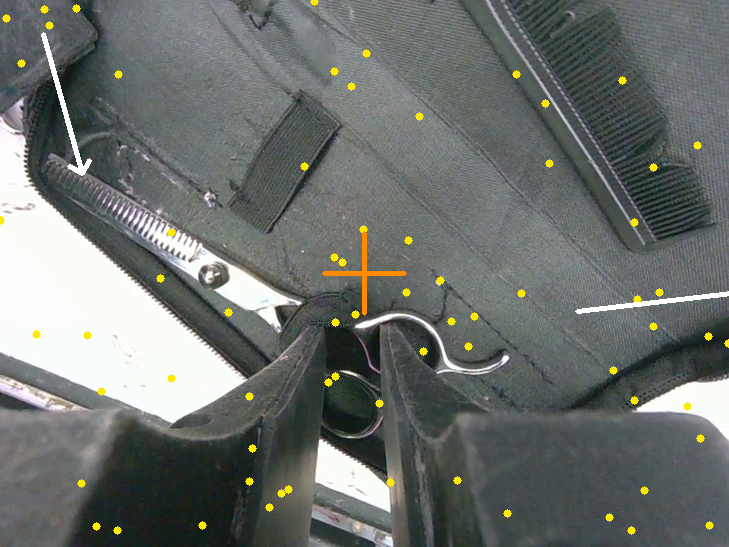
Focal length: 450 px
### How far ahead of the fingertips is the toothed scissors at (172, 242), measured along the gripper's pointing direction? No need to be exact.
about 0.03m

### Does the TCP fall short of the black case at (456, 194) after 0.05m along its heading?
no

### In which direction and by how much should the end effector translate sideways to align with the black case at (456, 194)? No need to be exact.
right 0.03m

